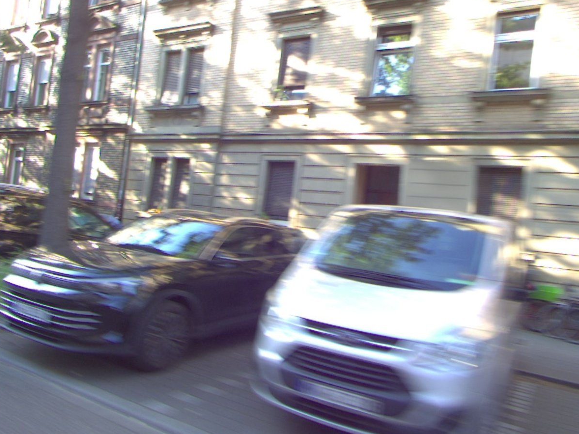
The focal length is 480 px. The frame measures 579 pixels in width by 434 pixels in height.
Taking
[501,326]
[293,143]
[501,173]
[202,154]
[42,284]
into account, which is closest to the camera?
[501,326]

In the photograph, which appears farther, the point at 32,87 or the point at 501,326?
the point at 32,87

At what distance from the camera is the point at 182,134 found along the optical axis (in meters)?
15.3

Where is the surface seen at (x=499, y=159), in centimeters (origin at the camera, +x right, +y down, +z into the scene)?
(470, -123, 1053)

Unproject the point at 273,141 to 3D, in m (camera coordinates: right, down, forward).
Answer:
(-0.46, -2.06, 13.80)

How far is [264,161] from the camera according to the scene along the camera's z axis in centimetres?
1393

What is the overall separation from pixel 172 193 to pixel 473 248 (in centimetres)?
1244

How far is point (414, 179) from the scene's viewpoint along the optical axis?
11.5 meters

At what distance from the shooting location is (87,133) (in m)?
17.8

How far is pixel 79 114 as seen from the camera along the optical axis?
7316mm

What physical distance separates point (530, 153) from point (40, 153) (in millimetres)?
18034

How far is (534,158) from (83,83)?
29.0 ft

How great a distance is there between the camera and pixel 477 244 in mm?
4691

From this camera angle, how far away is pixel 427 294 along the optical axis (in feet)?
11.4

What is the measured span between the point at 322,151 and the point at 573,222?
6255 millimetres

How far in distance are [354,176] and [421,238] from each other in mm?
7365

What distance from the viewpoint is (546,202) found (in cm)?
993

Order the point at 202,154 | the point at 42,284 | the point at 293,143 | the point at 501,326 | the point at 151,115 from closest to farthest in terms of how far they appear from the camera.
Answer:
1. the point at 501,326
2. the point at 42,284
3. the point at 293,143
4. the point at 202,154
5. the point at 151,115

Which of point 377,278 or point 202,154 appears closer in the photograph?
point 377,278

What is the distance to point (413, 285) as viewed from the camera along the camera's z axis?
3.63 meters

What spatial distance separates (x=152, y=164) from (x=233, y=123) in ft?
11.4

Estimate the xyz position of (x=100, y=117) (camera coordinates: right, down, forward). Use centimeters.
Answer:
(-679, -344, 1776)
